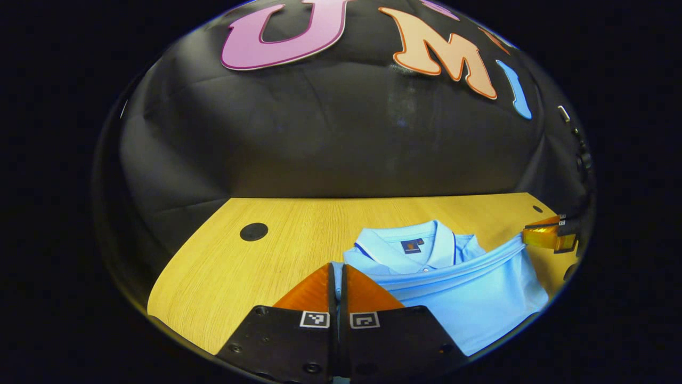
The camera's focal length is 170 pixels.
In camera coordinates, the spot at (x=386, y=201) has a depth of 13.9in.
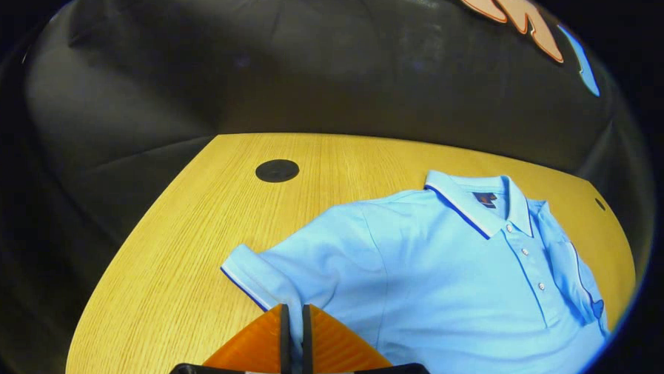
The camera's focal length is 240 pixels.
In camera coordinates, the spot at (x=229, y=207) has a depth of 8.1in.
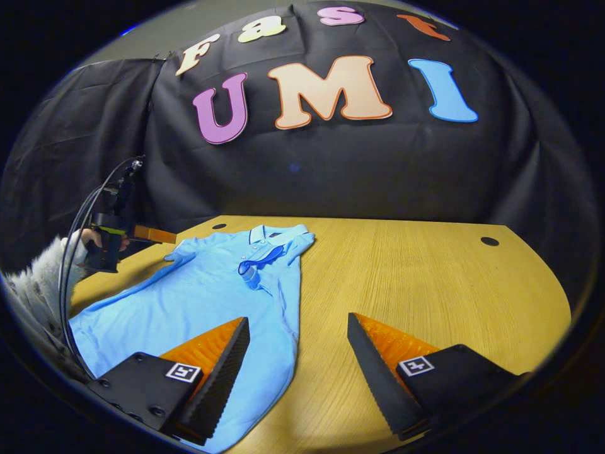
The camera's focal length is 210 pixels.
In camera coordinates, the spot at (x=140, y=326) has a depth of 8.2in.
